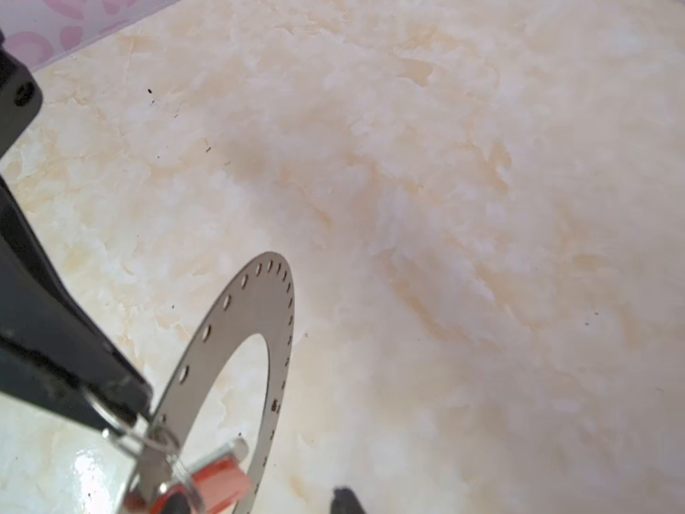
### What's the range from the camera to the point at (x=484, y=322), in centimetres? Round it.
About 33 centimetres.

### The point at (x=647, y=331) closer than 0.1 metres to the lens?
Nope.

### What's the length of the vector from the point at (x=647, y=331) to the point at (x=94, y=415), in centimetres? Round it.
About 33 centimetres.

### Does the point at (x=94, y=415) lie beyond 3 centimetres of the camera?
Yep.

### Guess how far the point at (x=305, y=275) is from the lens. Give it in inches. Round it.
About 14 inches.

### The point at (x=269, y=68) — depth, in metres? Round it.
About 0.46 metres.

